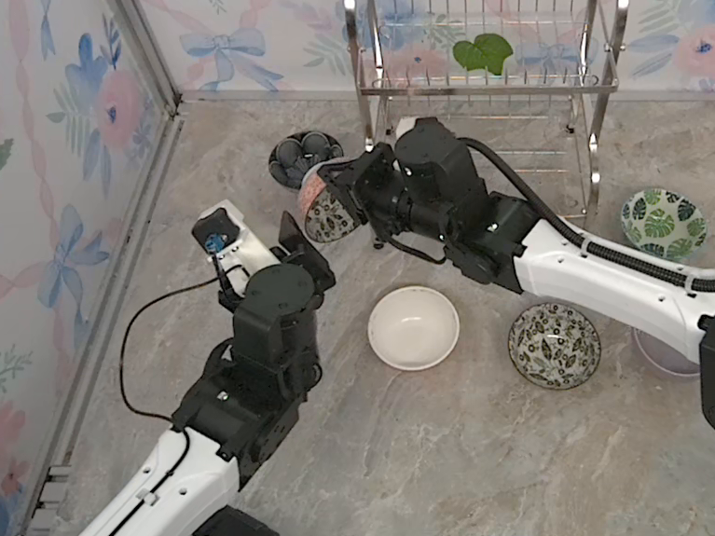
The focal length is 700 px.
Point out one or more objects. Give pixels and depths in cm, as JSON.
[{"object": "orange bowl white inside", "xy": [414, 327], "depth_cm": 93.1}, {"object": "green leaf rack ornament", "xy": [488, 49], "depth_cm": 90.3}, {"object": "dark blue petal bowl", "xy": [301, 148], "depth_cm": 110.8}]
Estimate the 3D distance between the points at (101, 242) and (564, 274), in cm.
78.4
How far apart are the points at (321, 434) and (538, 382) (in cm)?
28.0
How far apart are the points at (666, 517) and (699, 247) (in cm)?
35.7
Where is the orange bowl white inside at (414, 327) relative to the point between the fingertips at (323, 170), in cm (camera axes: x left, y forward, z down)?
-9.8, 12.1, 21.1
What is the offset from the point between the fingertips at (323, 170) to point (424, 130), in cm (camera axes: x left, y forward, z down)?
-12.6, -14.7, -3.9
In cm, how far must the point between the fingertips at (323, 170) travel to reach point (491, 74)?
24.2
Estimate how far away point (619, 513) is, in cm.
81.0
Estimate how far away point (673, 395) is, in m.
0.897
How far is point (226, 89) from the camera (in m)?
1.264
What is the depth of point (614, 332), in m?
0.954
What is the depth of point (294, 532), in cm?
79.7
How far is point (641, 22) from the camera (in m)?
1.156
